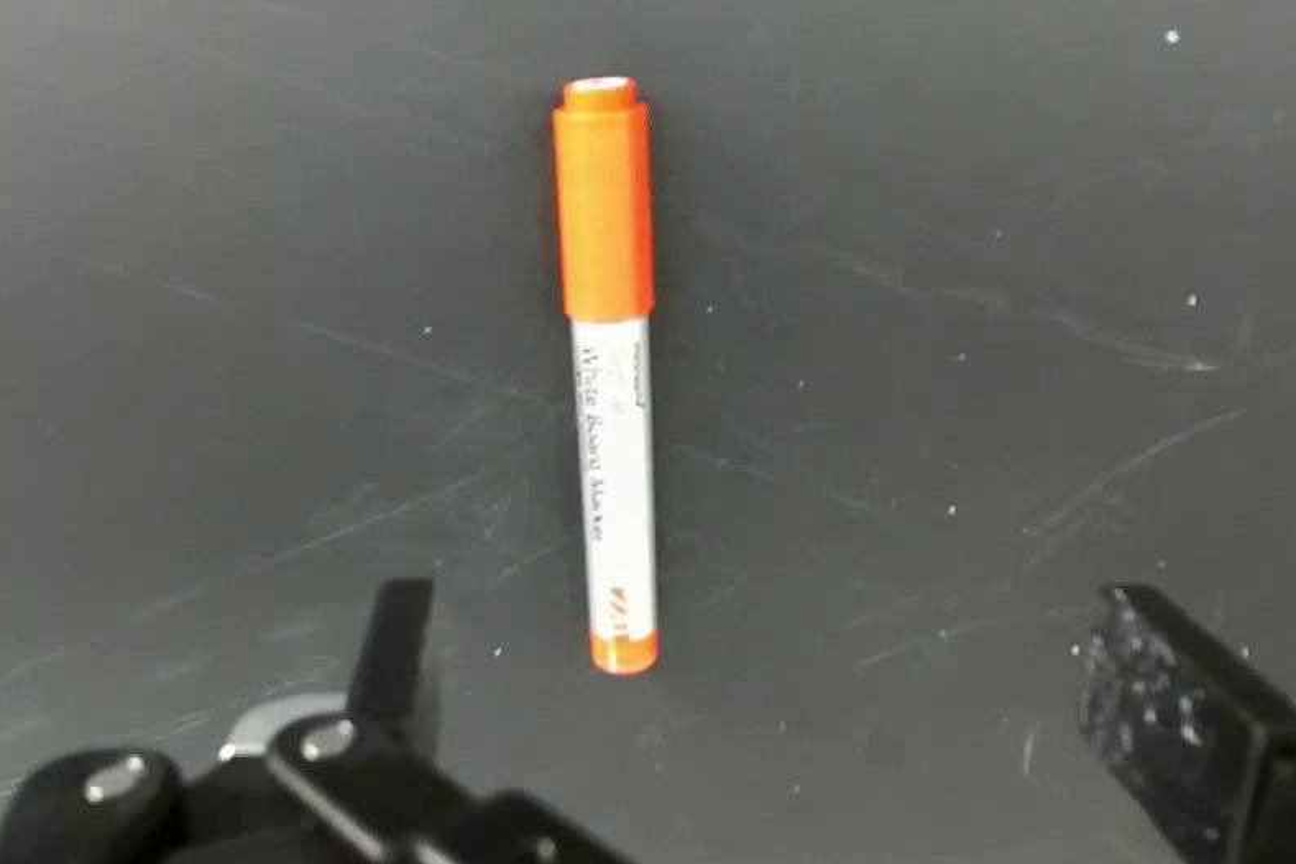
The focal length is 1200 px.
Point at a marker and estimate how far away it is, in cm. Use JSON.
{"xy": [598, 120], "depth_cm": 24.5}
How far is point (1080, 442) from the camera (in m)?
0.294
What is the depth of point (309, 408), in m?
0.288
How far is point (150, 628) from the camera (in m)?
0.312
